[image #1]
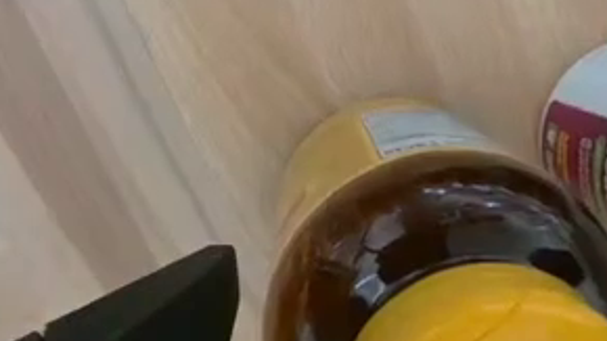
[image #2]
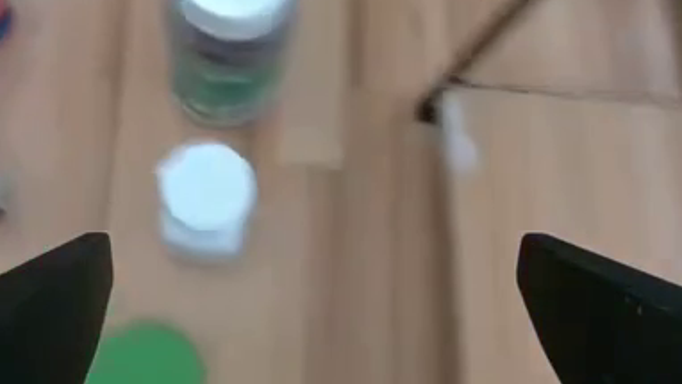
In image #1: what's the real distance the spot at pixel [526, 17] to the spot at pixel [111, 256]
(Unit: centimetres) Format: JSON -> {"answer_cm": 17.9}
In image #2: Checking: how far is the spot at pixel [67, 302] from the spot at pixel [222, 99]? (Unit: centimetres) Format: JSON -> {"answer_cm": 22.0}
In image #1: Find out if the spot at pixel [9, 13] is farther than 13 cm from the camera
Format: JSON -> {"answer": true}
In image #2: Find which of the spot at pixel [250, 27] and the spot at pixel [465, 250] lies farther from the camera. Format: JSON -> {"answer": "spot at pixel [465, 250]"}
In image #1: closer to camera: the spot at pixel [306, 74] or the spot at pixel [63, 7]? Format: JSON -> {"answer": "spot at pixel [306, 74]"}
